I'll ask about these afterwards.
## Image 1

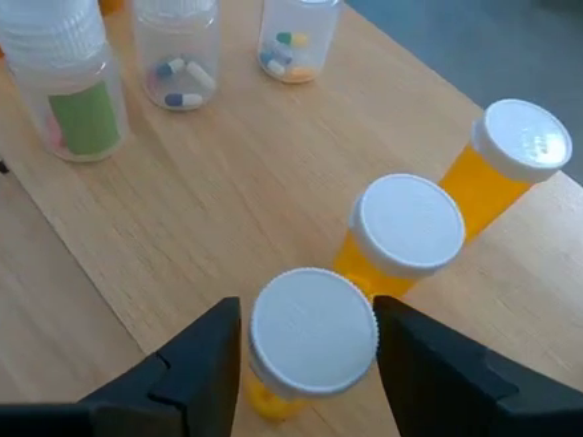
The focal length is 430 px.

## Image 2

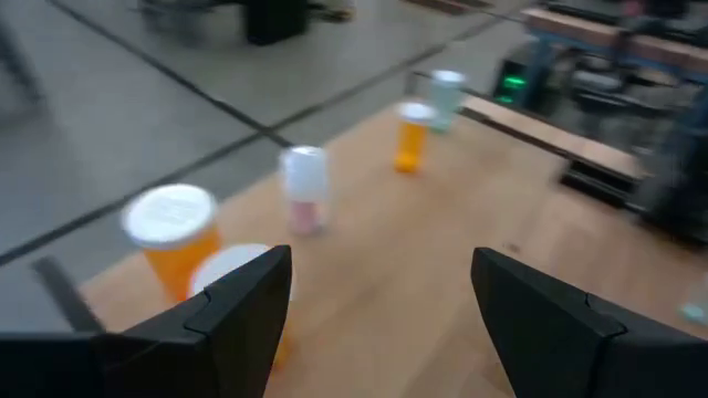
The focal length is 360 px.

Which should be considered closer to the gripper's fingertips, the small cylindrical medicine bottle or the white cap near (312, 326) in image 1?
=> white cap
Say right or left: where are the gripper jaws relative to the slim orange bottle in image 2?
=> left
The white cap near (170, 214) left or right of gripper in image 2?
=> left
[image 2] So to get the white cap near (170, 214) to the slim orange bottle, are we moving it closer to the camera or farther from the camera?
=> farther
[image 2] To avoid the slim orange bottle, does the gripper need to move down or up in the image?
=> down
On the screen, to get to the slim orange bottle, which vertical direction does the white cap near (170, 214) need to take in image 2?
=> up
